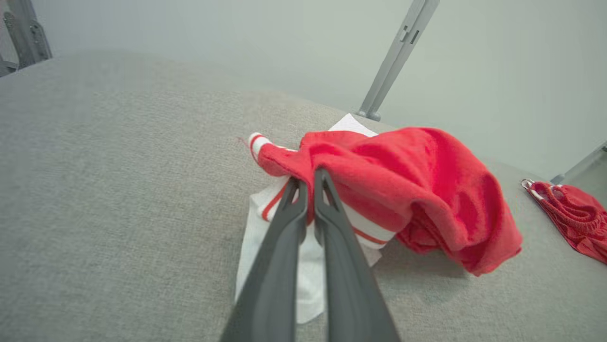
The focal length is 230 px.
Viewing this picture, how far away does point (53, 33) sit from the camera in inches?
23.40

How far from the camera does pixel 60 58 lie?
30.7 cm

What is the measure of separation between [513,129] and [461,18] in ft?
1.541

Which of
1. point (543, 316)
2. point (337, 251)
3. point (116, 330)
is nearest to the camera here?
point (337, 251)

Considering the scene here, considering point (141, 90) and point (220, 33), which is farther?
point (220, 33)

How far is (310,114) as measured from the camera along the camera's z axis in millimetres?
359

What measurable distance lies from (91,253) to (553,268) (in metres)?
0.459

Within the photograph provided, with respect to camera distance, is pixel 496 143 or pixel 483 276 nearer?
pixel 483 276

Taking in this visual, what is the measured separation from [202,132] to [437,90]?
0.719 m

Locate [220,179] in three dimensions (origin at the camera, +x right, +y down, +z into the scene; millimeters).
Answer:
(-76, 15, 213)

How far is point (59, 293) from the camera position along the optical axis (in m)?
0.126

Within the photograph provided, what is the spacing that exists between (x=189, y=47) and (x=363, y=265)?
73.2cm

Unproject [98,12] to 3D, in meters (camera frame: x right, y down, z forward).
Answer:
(-0.525, -0.385, 0.566)

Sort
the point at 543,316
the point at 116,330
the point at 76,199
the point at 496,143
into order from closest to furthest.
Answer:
the point at 116,330
the point at 76,199
the point at 543,316
the point at 496,143

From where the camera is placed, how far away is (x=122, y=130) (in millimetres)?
224

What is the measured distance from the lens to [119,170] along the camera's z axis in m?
0.191

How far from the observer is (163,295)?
0.142 metres

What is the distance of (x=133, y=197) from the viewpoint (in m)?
0.178

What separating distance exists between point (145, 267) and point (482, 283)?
0.287m

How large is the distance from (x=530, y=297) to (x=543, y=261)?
7.7 centimetres

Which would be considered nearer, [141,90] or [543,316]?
[543,316]

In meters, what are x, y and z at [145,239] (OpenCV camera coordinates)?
(-0.111, 0.054, 0.160)

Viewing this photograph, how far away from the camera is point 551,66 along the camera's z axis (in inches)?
25.51
